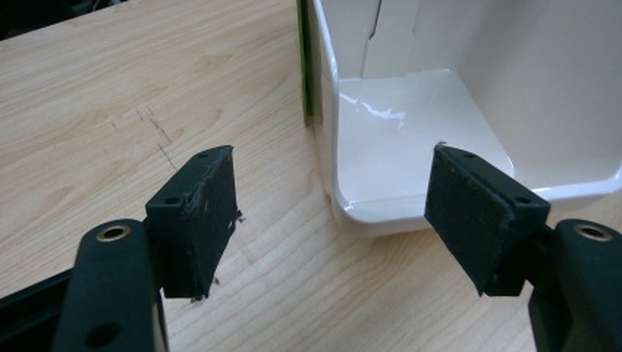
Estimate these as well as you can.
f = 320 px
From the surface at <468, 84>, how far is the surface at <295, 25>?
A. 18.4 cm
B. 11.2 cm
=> A
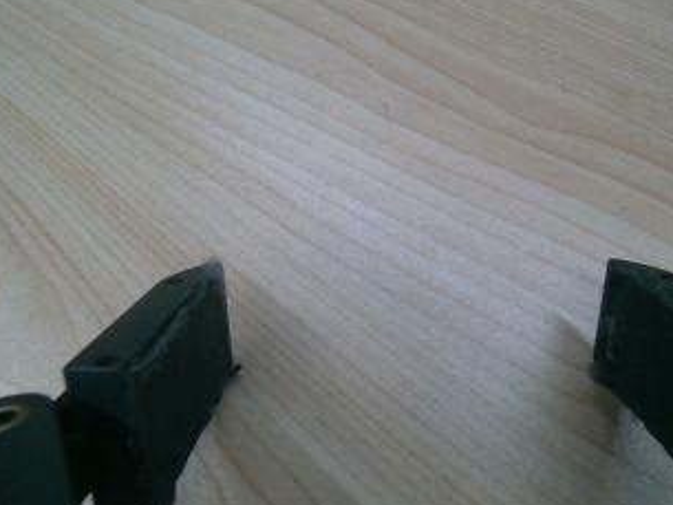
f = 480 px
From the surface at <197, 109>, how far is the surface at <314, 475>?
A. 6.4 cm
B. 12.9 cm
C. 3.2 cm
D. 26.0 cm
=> B
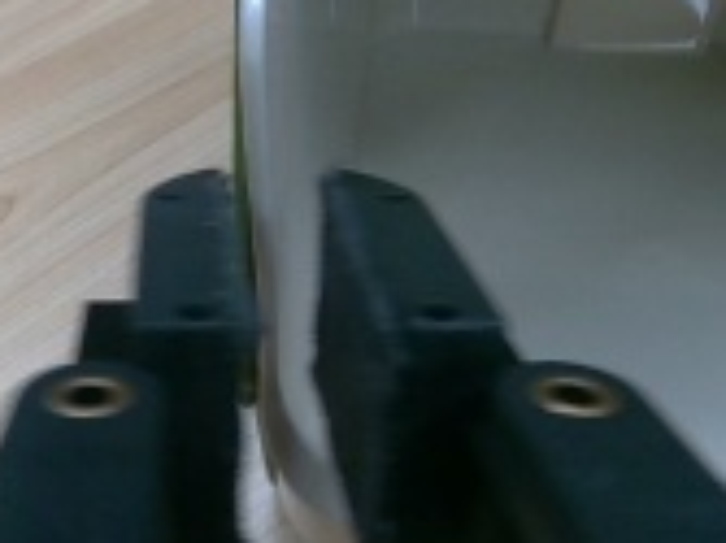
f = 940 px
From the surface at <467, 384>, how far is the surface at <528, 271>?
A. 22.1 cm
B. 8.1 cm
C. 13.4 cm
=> C
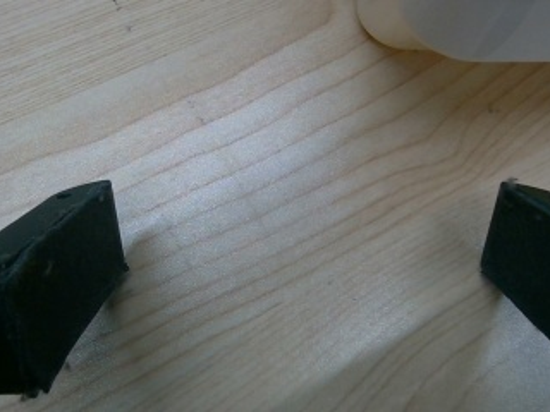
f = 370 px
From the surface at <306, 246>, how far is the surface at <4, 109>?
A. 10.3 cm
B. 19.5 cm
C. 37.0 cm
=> A
